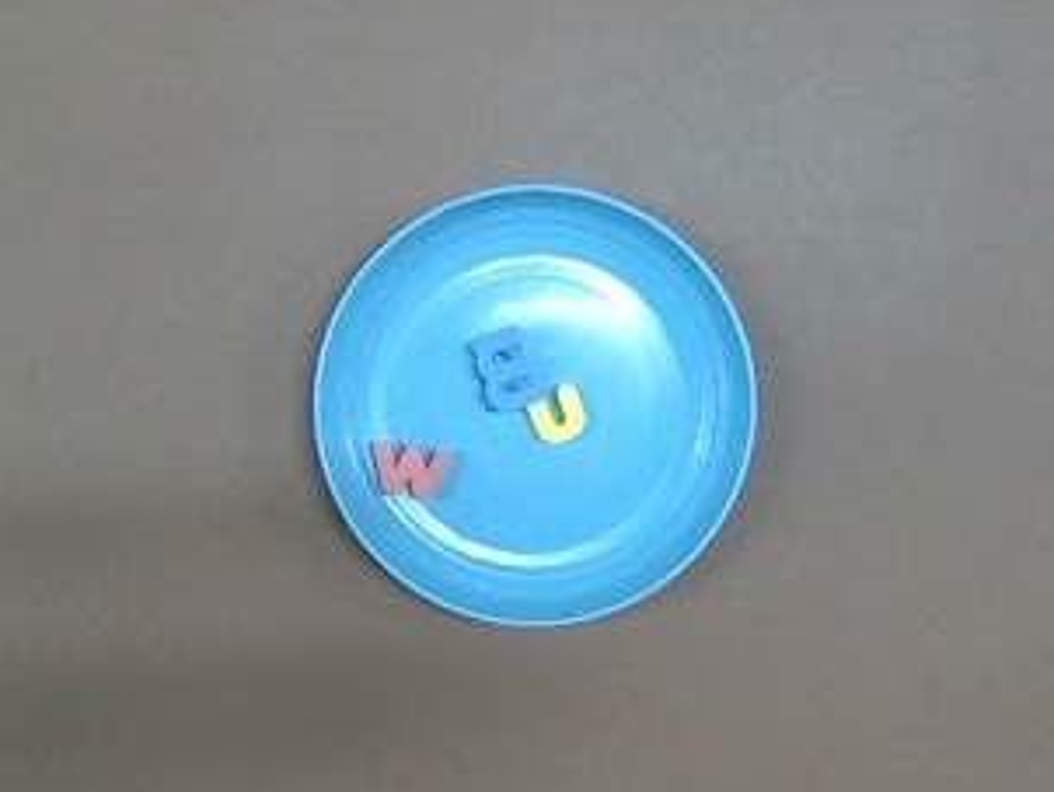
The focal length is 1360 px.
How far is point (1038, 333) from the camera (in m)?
0.634
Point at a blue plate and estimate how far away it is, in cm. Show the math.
Position in the image: (535, 378)
Edge pixels: (380, 251), (688, 559)
Size in the image = √((688 - 380)² + (559 - 251)²) = 436 px
Real size ≈ 19.6 cm
Distance = focal length · real size / size in the image = 1360 · 19.6 / 436 = 61.1 cm
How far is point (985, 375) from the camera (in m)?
0.635
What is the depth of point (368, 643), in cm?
63.3
